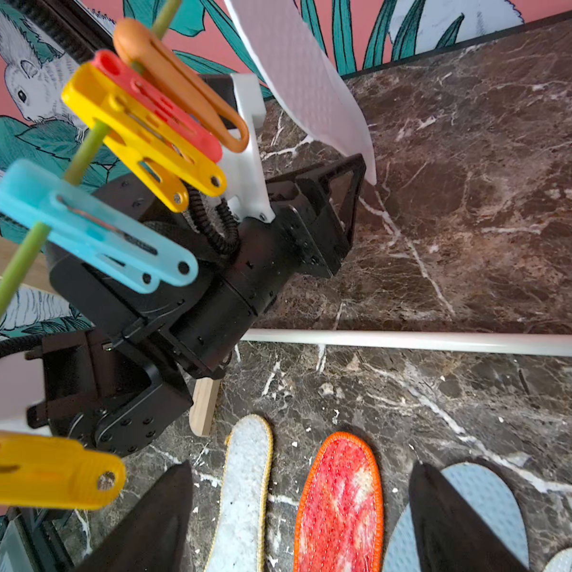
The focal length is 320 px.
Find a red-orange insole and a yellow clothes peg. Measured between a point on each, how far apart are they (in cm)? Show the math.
Red-orange insole: at (341, 509), depth ≈ 26.6 cm
Yellow clothes peg: at (162, 158), depth ≈ 11.8 cm
Gap across the image ≈ 22.9 cm
Depth gap = 26.6 - 11.8 = 14.8 cm
Total distance = √(gap across the image² + depth gap²) = √(22.9² + 14.8²) = 27.3 cm
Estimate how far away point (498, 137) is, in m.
0.300
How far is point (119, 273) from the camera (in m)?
0.116
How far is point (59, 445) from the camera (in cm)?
8.5
